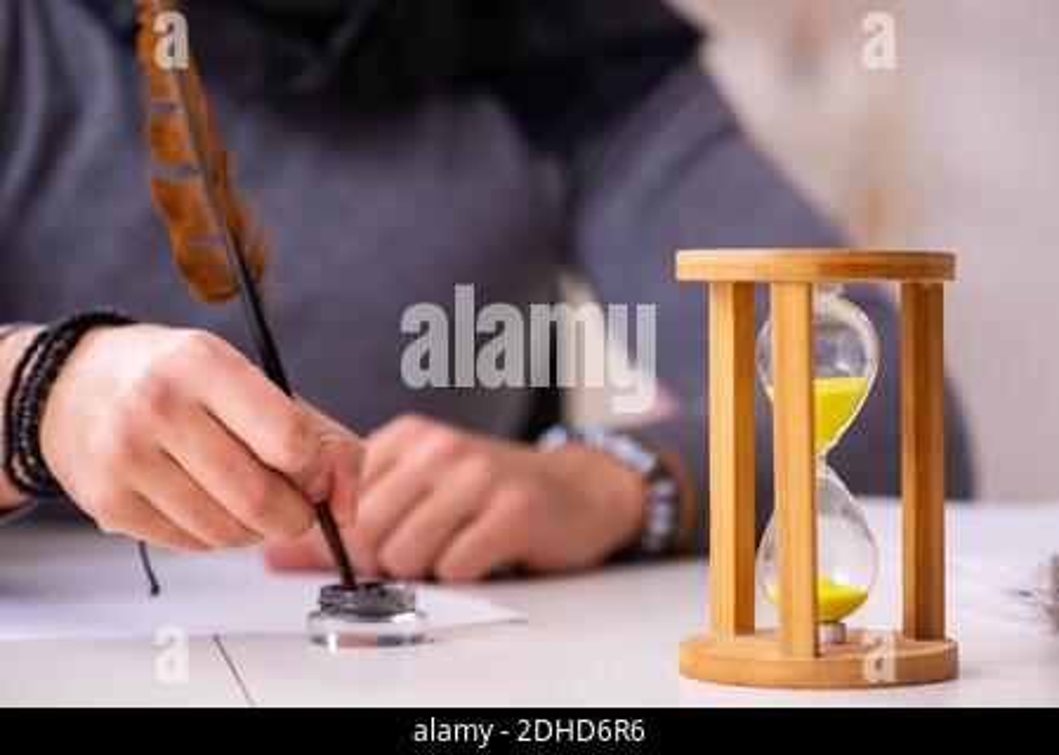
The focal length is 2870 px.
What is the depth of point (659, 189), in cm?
202.4
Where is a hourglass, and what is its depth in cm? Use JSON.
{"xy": [810, 491], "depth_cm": 122.1}
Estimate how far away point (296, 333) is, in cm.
193.5
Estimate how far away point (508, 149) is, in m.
2.035
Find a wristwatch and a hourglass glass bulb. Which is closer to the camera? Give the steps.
Wristwatch: at (637, 463), depth ≈ 166.0 cm
Hourglass glass bulb: at (831, 423), depth ≈ 125.3 cm
Depths: 125.3 < 166.0
Closer to the camera: hourglass glass bulb
